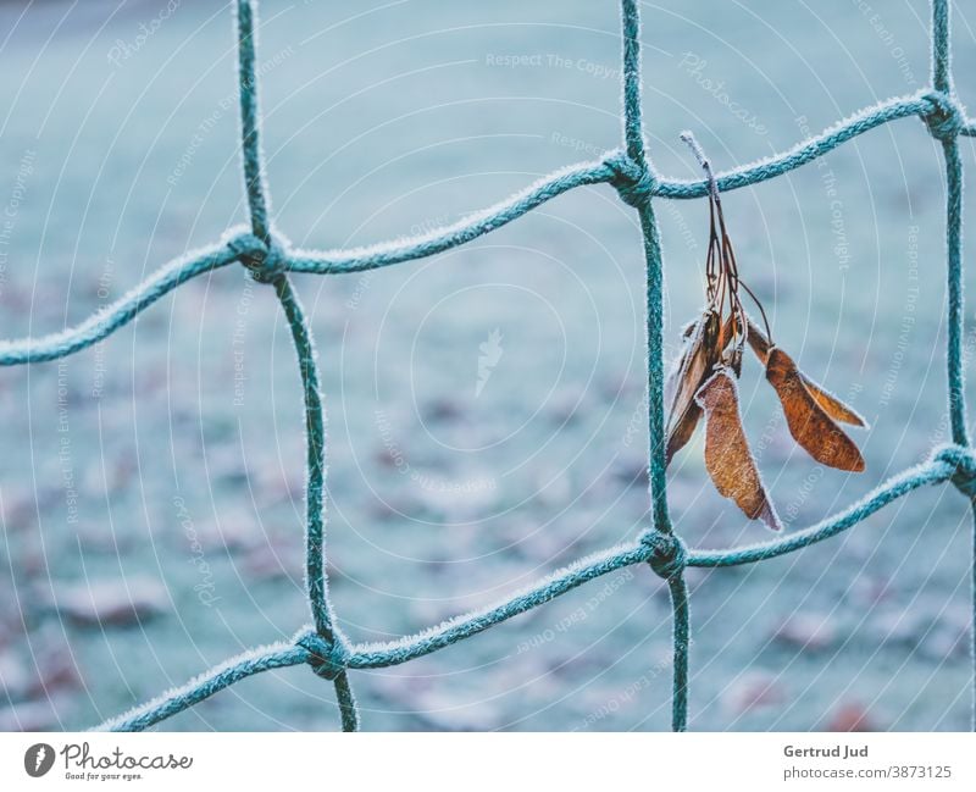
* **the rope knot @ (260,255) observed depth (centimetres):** 39
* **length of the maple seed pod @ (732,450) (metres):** 0.04
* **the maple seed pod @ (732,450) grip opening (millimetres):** 12
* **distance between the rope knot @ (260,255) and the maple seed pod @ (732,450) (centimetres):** 14
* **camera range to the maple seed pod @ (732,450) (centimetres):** 41
